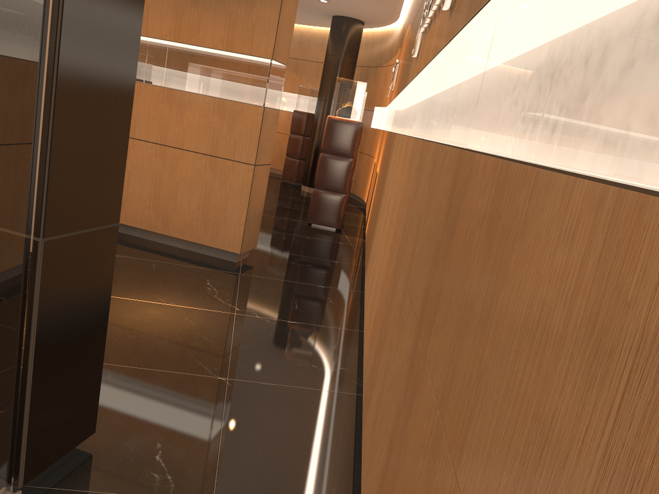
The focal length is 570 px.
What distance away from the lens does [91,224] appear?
197 cm

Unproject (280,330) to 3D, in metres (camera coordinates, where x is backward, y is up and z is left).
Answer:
(-3.91, -0.58, 0.34)

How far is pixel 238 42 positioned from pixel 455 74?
11.2ft

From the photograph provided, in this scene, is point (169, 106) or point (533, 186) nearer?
point (533, 186)

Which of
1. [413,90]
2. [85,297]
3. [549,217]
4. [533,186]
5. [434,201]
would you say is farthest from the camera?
[413,90]

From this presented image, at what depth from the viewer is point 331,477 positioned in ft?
7.94

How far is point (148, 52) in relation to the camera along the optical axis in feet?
16.9

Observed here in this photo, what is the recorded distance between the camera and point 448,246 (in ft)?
4.65

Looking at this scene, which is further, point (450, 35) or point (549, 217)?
point (450, 35)

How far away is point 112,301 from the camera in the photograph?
12.6ft

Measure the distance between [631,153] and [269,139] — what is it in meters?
4.86

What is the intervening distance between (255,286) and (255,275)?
314 mm

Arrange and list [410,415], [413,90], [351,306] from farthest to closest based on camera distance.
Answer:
[351,306] > [413,90] > [410,415]

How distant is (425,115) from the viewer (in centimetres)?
275

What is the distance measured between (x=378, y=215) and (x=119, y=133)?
135 inches

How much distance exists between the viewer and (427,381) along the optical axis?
4.38 feet

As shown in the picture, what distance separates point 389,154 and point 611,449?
5.13m

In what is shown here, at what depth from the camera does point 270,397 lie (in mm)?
2984

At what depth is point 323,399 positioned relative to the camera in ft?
10.1

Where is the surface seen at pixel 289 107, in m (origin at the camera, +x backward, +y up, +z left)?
(-12.94, 3.16, 0.91)

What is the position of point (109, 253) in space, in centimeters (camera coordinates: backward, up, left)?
(-211, -2, 81)

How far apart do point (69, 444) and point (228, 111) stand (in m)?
3.50

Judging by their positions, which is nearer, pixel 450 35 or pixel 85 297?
pixel 85 297
